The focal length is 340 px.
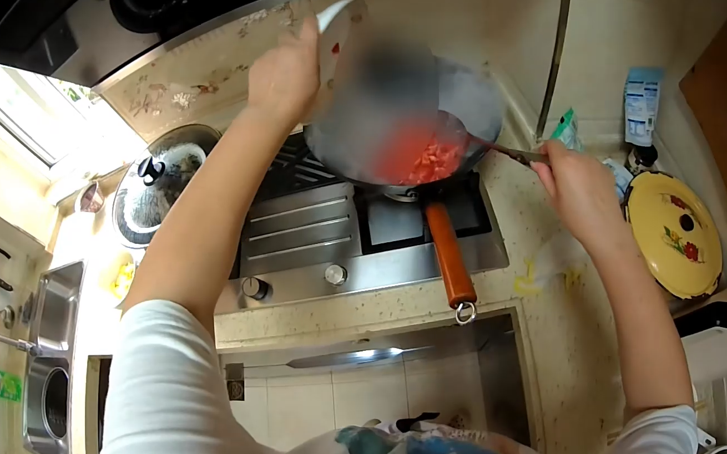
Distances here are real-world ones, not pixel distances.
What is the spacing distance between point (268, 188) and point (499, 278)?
1.735ft

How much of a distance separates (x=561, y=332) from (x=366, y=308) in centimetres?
35.3

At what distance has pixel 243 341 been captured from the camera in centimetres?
59.4

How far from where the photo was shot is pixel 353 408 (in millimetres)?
1232

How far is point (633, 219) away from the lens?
432 millimetres

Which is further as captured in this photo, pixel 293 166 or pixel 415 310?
pixel 293 166

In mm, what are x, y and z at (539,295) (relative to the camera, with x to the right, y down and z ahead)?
(315, 114, 542)

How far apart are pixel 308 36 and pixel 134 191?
53.1 centimetres

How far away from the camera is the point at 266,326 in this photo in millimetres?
605

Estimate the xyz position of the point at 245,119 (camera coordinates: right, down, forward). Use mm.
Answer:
(-111, -106, 304)

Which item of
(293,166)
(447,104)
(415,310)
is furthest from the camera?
(293,166)

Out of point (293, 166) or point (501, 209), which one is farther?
point (293, 166)

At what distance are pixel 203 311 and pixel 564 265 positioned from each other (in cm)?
57.1

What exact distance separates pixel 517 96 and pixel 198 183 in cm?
67.4

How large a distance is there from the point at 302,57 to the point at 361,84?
40.0 centimetres

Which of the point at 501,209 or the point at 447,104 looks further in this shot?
the point at 501,209

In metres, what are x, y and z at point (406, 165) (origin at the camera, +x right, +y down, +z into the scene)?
(0.074, -0.106, 0.584)

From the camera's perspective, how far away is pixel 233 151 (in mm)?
287

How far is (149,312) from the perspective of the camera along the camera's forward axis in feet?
0.694

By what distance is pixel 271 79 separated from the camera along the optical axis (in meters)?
0.313

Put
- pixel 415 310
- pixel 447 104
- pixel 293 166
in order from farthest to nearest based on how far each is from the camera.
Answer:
pixel 293 166 > pixel 415 310 > pixel 447 104

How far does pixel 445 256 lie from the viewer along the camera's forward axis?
14.85 inches

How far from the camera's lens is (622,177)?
23.06 inches
